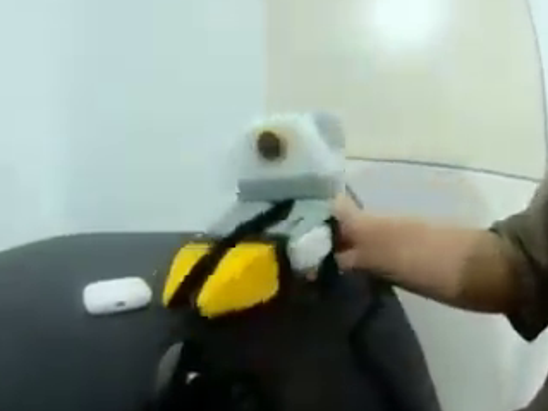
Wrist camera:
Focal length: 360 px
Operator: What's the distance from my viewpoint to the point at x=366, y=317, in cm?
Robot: Around 26.7 cm.
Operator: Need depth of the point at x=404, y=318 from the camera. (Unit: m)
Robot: Around 0.262 m.
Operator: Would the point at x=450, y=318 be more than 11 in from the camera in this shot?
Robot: Yes
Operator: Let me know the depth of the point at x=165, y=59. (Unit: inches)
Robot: Estimated at 28.4 in.
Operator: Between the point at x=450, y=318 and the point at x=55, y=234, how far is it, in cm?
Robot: Estimated: 91.2 cm.
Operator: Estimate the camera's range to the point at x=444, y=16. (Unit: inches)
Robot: Its depth is about 24.5 in.
